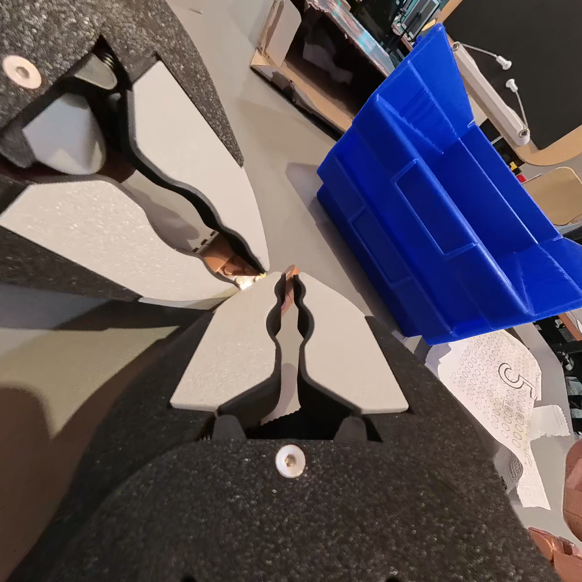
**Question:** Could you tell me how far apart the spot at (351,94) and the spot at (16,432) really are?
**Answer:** It's about 67.1 cm.

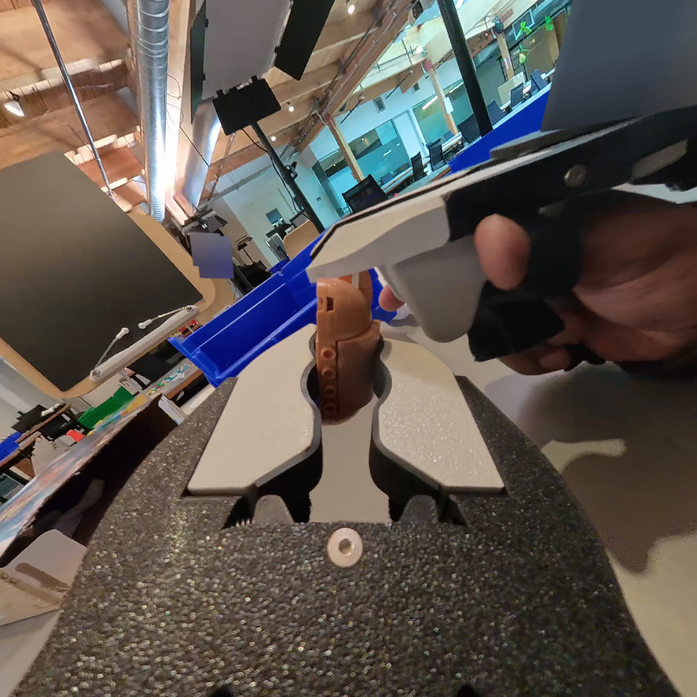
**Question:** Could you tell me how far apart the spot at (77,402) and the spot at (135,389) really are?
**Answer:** It's about 287.9 cm.

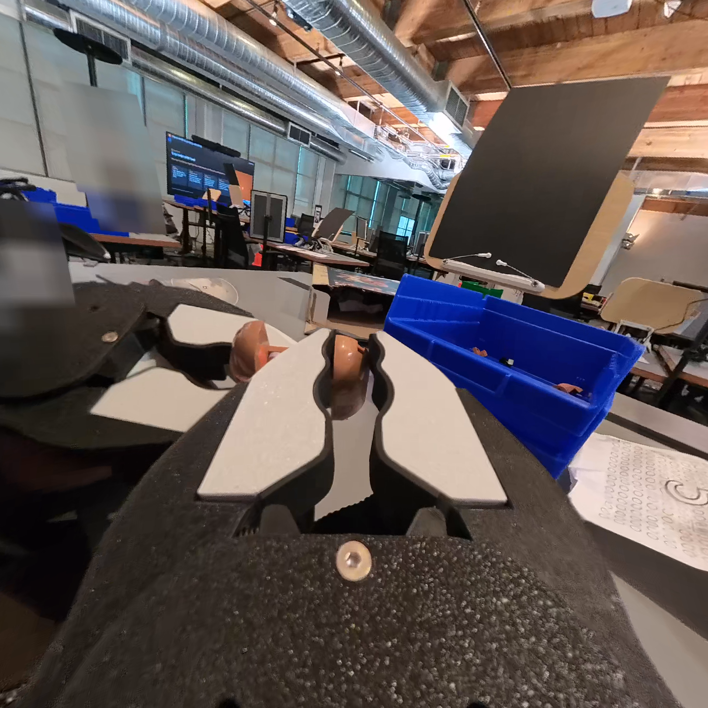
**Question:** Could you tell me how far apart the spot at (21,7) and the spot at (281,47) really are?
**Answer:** It's about 333.5 cm.

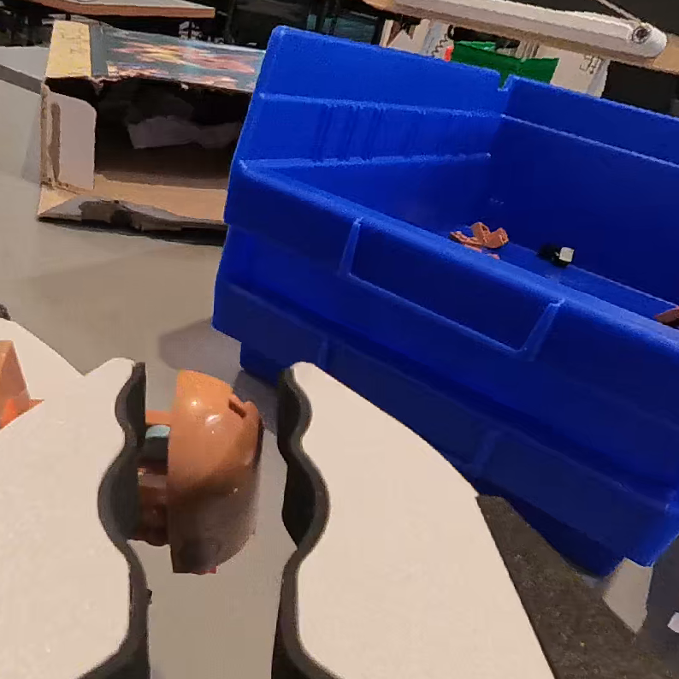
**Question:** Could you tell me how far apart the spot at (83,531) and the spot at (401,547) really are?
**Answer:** It's about 4.0 cm.

